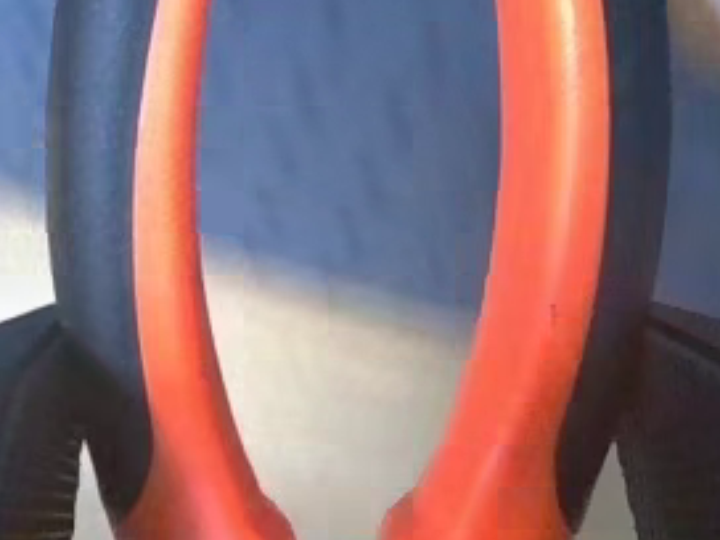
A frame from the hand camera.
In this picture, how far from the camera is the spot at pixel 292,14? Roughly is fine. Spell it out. nine inches
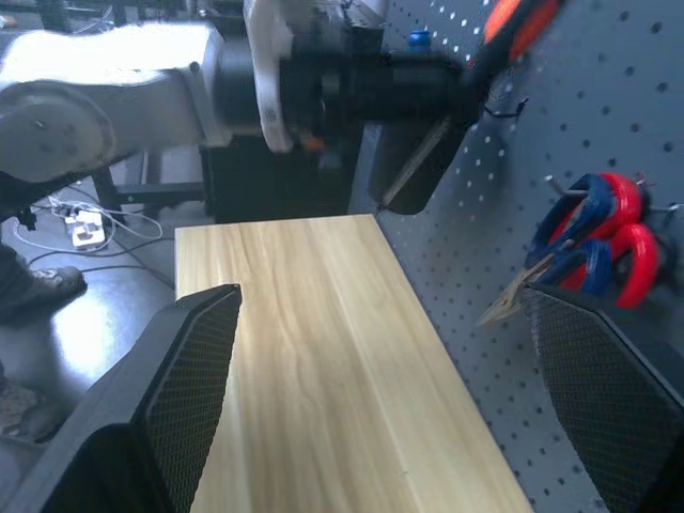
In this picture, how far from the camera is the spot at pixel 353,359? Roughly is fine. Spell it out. eighteen inches
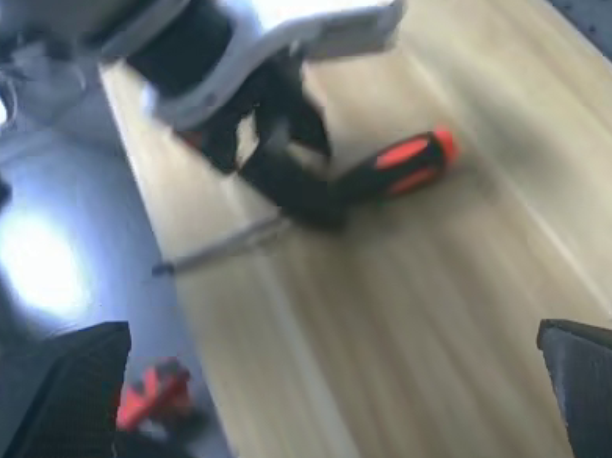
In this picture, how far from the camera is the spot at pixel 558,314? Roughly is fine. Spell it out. twelve inches
